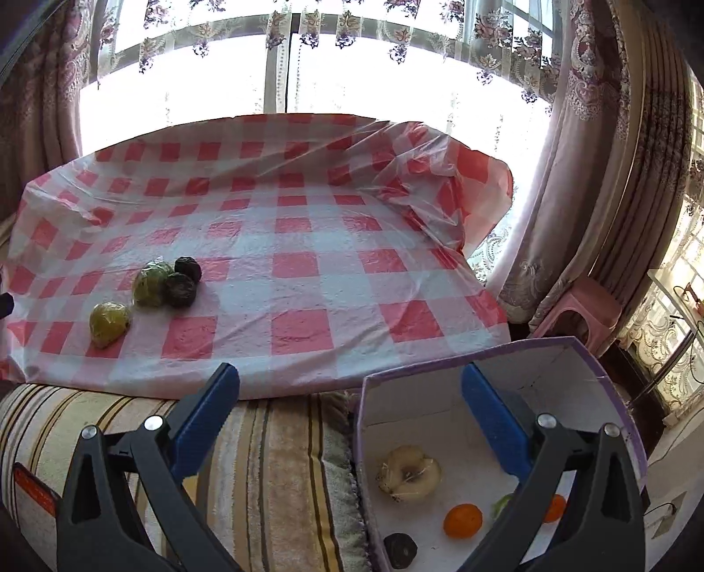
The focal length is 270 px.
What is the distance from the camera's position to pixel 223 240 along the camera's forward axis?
14.60 inches

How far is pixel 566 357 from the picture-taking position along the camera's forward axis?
0.906ft

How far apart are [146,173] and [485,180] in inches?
29.25

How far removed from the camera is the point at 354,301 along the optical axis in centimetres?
29.3

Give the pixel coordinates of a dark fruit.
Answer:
(401, 550)

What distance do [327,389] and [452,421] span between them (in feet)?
0.62

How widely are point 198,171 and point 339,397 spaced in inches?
23.44

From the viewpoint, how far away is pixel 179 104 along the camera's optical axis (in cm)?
51.8

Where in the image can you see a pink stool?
(576, 313)

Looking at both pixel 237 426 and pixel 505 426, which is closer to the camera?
pixel 505 426

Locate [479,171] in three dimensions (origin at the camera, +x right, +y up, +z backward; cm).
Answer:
(20.3, 18.6, -36.6)

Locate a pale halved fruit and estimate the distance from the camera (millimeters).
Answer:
(408, 473), 217 millimeters

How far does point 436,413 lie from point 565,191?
0.92m

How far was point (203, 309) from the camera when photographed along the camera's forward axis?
0.856 ft

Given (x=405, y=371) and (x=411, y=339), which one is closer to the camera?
(x=405, y=371)

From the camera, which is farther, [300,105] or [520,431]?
[300,105]

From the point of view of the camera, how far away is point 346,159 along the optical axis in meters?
0.58

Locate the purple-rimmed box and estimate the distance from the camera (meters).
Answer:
[439,412], 0.307 meters

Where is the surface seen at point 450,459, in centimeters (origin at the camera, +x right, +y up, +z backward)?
(11.7, -19.9, -25.6)

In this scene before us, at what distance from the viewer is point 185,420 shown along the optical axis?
0.215 feet

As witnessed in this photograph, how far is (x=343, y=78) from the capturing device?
23.11 inches
